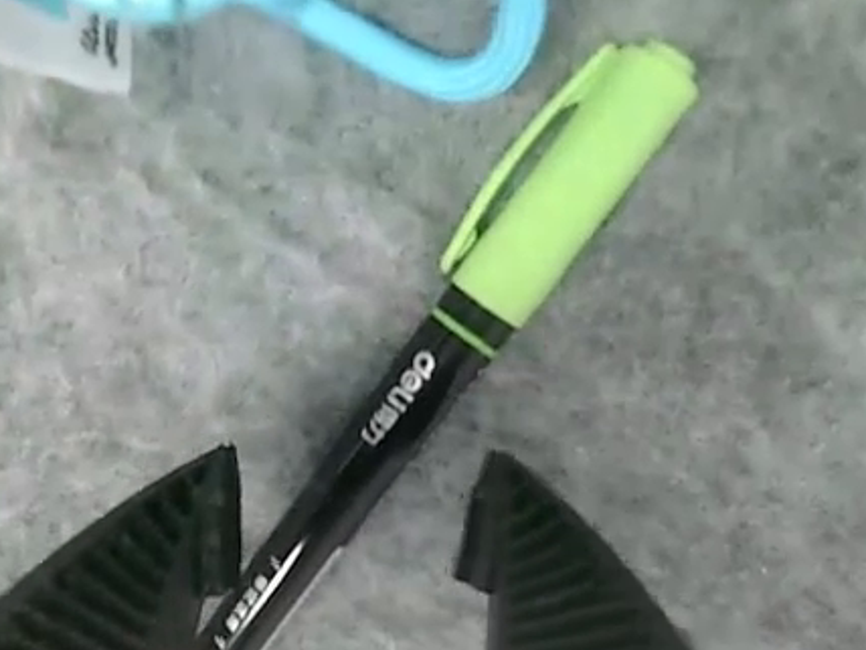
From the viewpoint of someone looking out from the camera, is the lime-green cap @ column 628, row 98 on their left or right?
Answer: Right
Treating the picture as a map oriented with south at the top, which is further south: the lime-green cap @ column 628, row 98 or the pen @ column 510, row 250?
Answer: The lime-green cap
